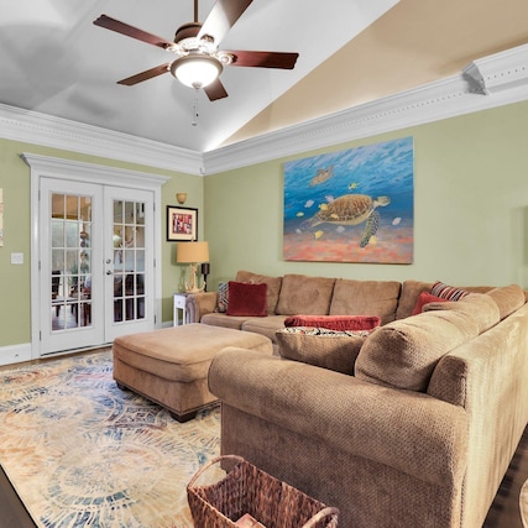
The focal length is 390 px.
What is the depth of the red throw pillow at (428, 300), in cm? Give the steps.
Edge pixels: (412, 314), (446, 299)
Real size: about 30.4 cm
Size in the image = sqrt((446 - 412)^2 + (314 - 299)^2) = 37 px
Distance from the camera = focal length * real size / size in the image = 390 * 30.4 / 37 = 320.4 cm
